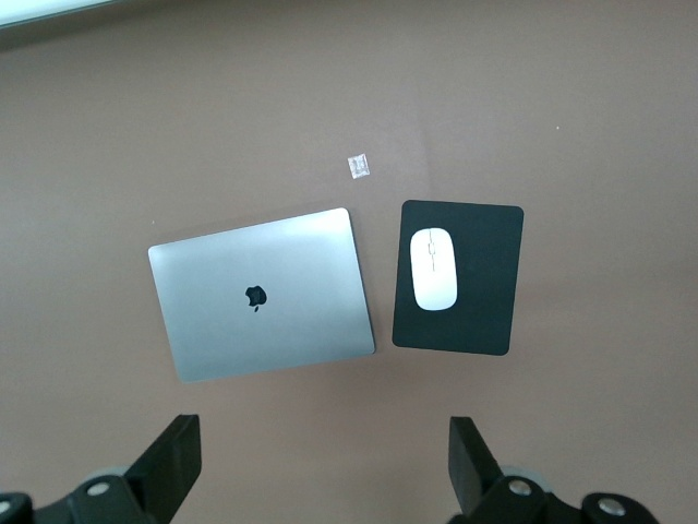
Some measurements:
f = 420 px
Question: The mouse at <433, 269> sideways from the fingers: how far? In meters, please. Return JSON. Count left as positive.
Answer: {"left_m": -0.119}

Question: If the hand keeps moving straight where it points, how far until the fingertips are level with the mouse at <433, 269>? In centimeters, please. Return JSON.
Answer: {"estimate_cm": 41.2}

